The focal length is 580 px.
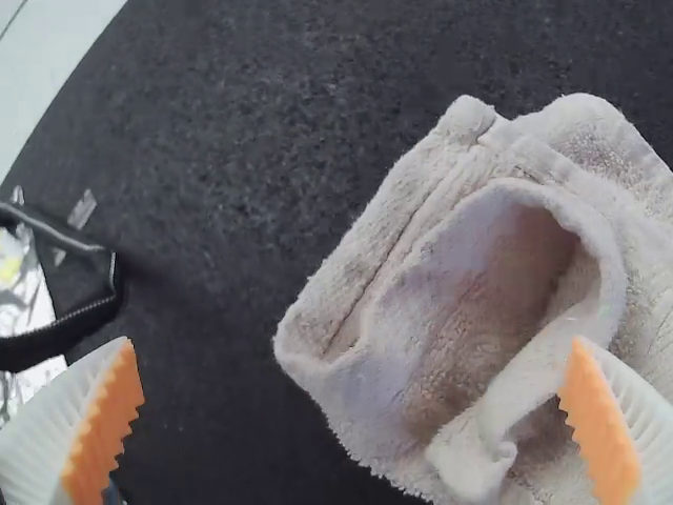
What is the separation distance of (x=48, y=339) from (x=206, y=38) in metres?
0.178

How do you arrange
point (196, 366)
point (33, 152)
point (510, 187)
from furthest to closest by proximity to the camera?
point (33, 152), point (196, 366), point (510, 187)

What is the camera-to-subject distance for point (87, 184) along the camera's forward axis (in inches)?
12.22

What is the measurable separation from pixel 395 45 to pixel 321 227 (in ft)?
0.269

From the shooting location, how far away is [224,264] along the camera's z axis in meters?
0.248

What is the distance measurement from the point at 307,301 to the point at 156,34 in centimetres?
23.5

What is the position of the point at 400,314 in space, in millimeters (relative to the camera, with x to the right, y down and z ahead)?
(13, 12, 140)

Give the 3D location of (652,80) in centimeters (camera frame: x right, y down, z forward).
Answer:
(11.1, -6.7, 17.0)

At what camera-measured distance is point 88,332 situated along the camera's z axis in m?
0.212

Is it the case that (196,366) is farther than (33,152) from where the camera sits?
No

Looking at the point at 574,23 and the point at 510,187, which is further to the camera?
the point at 574,23

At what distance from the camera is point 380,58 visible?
0.743 feet

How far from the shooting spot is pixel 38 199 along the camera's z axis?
339 millimetres

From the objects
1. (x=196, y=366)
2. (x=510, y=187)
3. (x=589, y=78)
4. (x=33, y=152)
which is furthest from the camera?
(x=33, y=152)

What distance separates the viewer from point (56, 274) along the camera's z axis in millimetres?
311

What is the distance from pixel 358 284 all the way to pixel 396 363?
0.025 meters

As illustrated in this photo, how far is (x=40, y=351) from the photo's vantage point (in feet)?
0.618

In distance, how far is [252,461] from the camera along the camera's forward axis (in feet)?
0.736

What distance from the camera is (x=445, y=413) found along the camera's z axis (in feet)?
0.483

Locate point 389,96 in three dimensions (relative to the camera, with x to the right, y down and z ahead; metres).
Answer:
(0.018, -0.067, 0.222)

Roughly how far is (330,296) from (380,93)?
105 millimetres

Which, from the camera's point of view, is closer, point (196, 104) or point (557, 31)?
point (557, 31)

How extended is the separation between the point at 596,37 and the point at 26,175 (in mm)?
369
